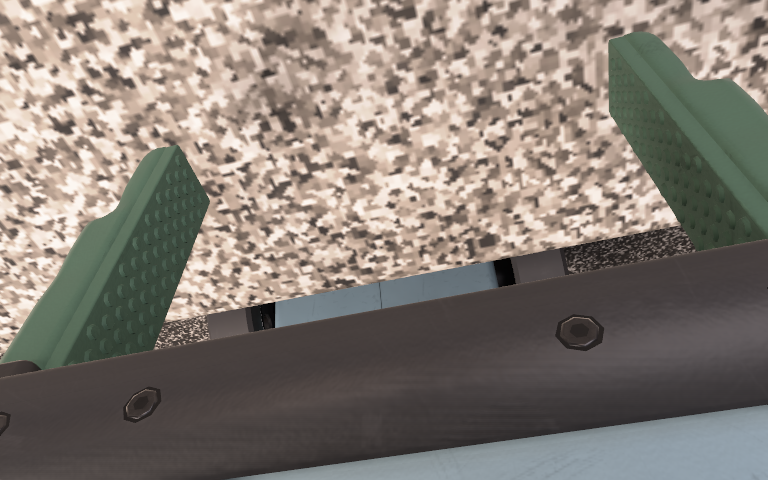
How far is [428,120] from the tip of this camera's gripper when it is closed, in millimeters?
29

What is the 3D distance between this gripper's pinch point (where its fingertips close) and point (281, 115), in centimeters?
4.2

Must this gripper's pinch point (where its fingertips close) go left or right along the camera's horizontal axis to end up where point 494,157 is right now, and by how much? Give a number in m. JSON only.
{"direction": "right", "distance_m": 0.034}

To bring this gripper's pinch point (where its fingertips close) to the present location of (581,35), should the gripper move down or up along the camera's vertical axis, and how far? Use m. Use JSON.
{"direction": "up", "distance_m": 0.027}

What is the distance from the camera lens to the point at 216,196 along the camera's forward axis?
0.634 feet

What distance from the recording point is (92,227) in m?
0.128

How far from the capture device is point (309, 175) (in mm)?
188

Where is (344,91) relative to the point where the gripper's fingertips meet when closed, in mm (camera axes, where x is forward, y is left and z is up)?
(19, 13, 15)

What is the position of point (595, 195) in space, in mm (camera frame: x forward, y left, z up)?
(193, -72, 15)

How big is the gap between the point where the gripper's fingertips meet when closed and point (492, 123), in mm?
42

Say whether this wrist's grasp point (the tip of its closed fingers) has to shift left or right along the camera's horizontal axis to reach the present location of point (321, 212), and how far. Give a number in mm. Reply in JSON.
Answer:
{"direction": "left", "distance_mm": 23}

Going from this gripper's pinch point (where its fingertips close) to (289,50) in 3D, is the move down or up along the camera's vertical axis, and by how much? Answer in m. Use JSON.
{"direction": "up", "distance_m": 0.024}

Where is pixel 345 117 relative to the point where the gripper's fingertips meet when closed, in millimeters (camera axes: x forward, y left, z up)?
(25, 13, 8)

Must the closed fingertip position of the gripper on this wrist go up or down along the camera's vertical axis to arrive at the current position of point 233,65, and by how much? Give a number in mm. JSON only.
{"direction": "up", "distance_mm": 21}

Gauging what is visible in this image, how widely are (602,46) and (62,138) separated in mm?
165

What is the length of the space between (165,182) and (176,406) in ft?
0.291

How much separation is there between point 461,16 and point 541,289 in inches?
4.41

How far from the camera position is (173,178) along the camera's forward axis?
145mm

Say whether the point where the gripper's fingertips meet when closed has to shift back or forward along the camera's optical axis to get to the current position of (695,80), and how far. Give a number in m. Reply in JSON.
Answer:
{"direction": "back", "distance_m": 0.039}

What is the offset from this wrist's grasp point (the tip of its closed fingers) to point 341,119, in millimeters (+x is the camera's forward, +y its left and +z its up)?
(25, 14, 7)
